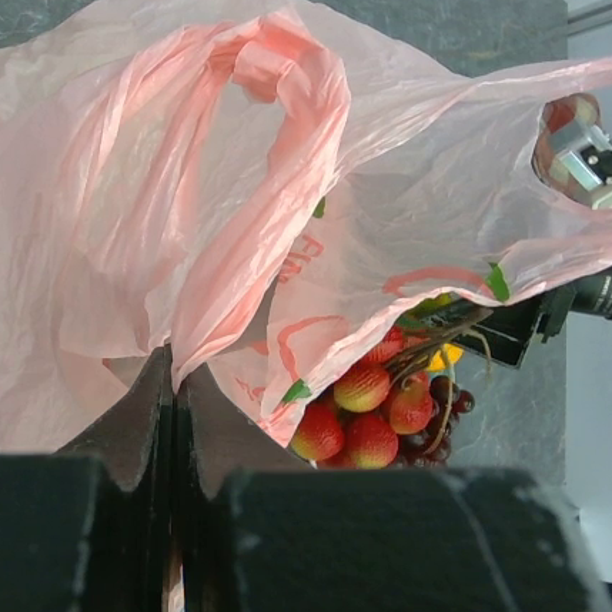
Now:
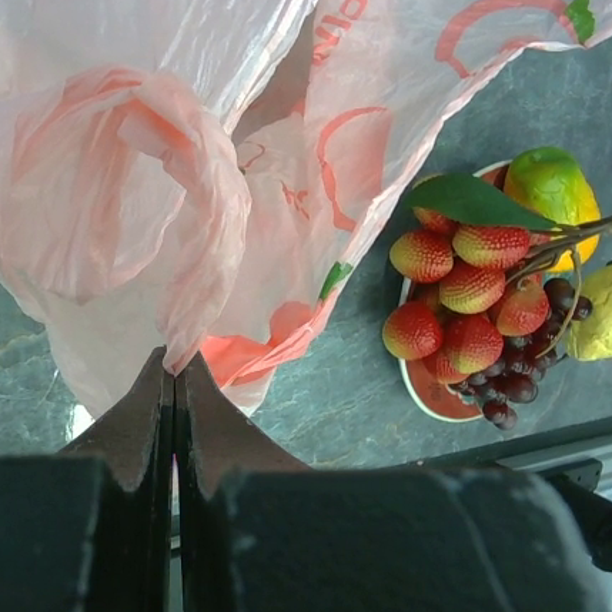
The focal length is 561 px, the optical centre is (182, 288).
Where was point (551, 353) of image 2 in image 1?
[444, 445]
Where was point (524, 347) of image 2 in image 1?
[423, 443]
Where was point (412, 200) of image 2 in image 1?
hidden
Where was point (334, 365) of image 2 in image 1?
hidden
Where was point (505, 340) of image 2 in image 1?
[400, 438]
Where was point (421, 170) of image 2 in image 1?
hidden
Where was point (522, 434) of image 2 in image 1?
hidden
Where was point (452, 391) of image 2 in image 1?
hidden
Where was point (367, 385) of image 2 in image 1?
hidden
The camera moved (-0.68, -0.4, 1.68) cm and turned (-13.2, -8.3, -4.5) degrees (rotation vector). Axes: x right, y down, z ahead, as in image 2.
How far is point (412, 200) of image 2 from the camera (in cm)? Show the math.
Same point in image 1: hidden, so can't triangulate
Depth ≈ 36.4 cm
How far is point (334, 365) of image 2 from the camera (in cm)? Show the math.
Same point in image 1: hidden, so can't triangulate
Depth ≈ 42.5 cm
